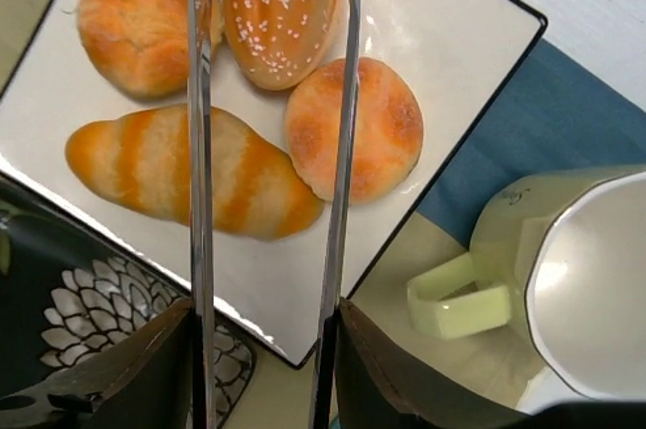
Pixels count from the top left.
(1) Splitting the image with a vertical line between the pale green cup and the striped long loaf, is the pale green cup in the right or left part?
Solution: right
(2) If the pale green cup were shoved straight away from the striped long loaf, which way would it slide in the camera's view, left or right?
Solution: right
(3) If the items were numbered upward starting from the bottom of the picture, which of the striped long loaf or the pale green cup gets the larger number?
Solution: the striped long loaf
